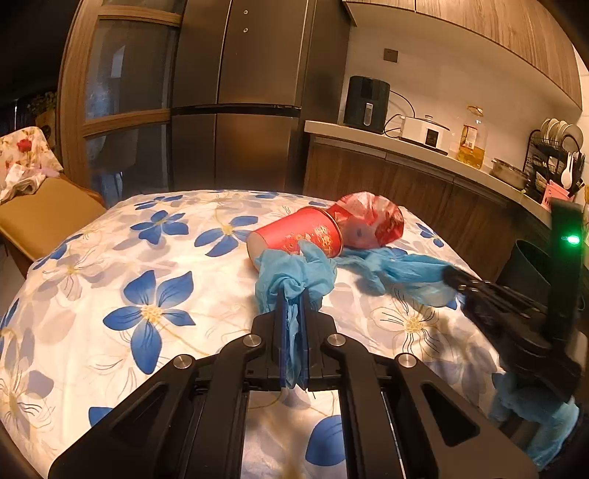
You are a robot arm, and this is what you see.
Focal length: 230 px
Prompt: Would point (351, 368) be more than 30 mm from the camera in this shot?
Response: yes

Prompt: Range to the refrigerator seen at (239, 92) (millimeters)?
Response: Depth: 748 mm.

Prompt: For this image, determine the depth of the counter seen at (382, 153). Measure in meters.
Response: I'd say 0.783 m.

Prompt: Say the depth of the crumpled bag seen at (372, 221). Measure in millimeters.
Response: Around 262 mm.

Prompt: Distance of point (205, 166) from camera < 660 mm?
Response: no

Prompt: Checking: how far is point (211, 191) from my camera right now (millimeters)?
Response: 475 mm, roughly.

